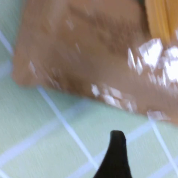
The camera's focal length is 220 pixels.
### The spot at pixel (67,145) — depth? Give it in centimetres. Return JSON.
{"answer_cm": 14.7}

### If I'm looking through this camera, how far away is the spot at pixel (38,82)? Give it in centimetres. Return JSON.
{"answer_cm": 12.6}

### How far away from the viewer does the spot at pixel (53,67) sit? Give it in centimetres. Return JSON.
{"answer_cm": 12.5}

